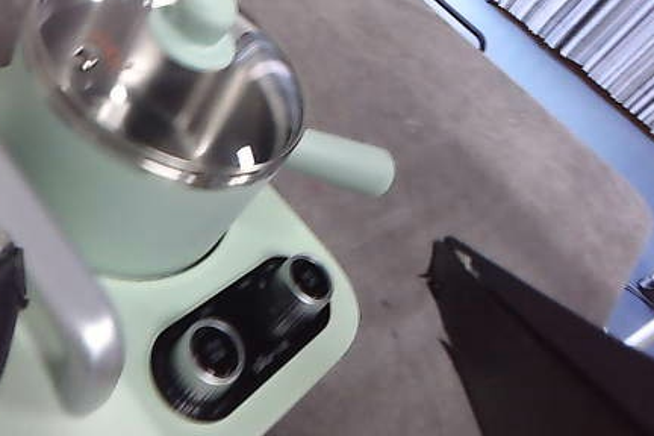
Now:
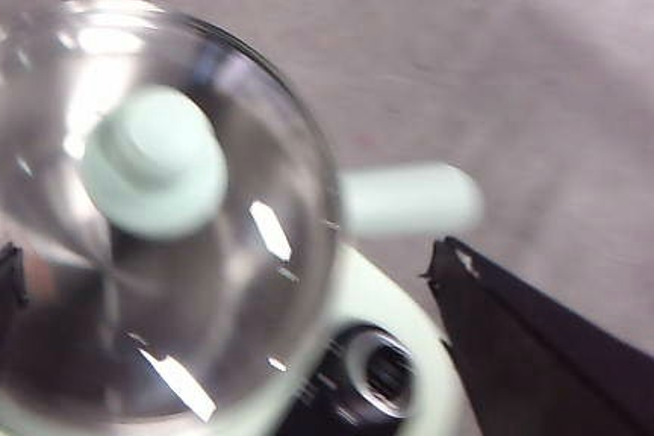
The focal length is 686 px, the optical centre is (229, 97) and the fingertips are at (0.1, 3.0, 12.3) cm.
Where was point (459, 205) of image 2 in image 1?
[379, 173]
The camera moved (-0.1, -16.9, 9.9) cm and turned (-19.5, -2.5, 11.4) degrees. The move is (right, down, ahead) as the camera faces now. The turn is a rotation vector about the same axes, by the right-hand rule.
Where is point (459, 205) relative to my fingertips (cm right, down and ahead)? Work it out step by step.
Match in image 1: (379, 173)
Lens distortion: small
Without the rotation = (379, 173) rotated by (19.5, 2.5, -11.4) degrees = (404, -99)
Disparity in y = -99 − 205 = -304 px
Pixels from centre = -99 − 97 = -196 px
Depth = (focal length × move down − pixels from centre × move ahead) ÷ disparity = (686 × (-16.9) − (-196) × 9.9) ÷ (-304) = (-11593.4 − (-1940.4)) ÷ (-304) = -9653 ÷ (-304) = 31.8 cm
Right of the camera = (x − centre x) × depth ÷ focal length = (459 − 229) × 31.8 ÷ 686 = 10.7 cm
Down from the camera = (y − centre y) × depth ÷ focal length = (205 − 97) × 31.8 ÷ 686 = 5.0 cm
Offset = (right, down, depth) − fingertips = (10.7, 5.0, 31.8) − (0.1, 3.0, 12.3) = (10.6, 2.0, 19.5) cm
If I closed now, would that point be between the fingertips? no
